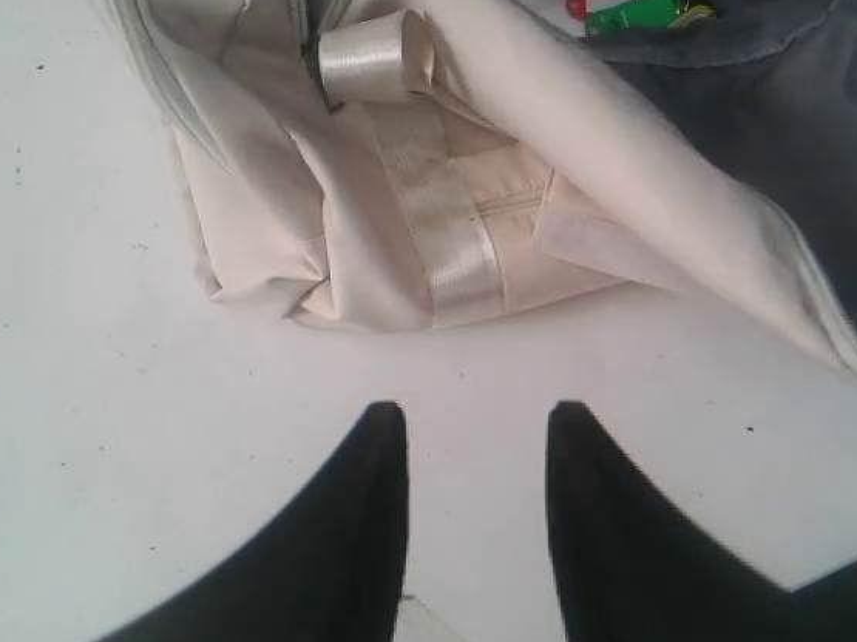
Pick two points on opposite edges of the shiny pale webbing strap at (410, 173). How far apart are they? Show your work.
True span ≈ 15.2 cm
Endpoints: (366, 22), (455, 324)
Span in pixels = √((455 − 366)² + (324 − 22)²) = 315 px
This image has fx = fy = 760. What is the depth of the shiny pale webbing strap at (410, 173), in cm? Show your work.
Distance = focal length × true span ÷ span in pixels = 760 × 15.2 ÷ 315 = 36.7 cm
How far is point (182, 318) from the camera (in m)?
0.418
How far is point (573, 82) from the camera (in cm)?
30.9
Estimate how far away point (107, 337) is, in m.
0.410
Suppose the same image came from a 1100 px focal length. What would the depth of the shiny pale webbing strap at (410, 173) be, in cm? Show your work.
Distance = focal length × true span ÷ span in pixels = 1100 × 15.2 ÷ 315 = 53.1 cm
